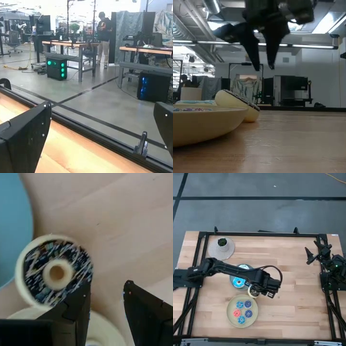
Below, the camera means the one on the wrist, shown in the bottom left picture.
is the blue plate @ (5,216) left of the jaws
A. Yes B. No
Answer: A. Yes
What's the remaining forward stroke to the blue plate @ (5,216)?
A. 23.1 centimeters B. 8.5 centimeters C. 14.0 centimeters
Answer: B. 8.5 centimeters
